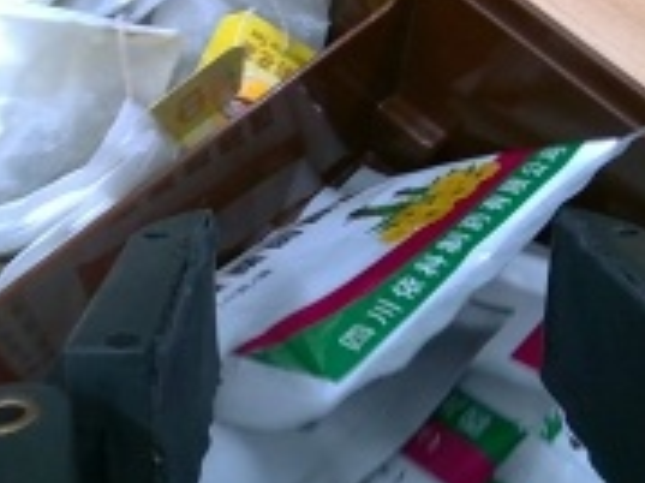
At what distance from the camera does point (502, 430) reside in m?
0.117

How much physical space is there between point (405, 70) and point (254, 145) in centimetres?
4.0

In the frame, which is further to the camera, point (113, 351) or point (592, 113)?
point (592, 113)

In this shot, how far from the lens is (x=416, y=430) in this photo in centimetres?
11.5

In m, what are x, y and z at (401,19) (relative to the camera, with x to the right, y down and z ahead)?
(0.015, -0.042, 0.146)

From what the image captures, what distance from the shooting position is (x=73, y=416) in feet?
0.224

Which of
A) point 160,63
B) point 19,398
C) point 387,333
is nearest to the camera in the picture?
point 19,398

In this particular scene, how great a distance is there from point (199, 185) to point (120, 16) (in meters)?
0.041

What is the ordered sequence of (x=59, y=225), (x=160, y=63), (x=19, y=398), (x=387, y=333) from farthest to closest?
(x=160, y=63) > (x=59, y=225) > (x=387, y=333) > (x=19, y=398)

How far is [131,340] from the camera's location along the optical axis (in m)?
0.072

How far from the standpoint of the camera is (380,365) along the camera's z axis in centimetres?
9.9

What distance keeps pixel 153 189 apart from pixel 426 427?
0.183ft

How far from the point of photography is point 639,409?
0.251 ft

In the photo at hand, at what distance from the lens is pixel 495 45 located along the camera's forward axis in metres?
0.137

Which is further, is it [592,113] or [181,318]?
[592,113]

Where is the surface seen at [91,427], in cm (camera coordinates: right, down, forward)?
(-2.0, 1.6, 6.9)

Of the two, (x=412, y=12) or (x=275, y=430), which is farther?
(x=412, y=12)

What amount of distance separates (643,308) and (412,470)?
0.048 m

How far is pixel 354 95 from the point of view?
0.155 m

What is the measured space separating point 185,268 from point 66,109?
6.7 centimetres

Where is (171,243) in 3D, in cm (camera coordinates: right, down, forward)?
(-1.8, 0.0, 9.1)

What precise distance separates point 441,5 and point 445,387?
0.223 feet

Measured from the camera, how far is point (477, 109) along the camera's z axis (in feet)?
0.499
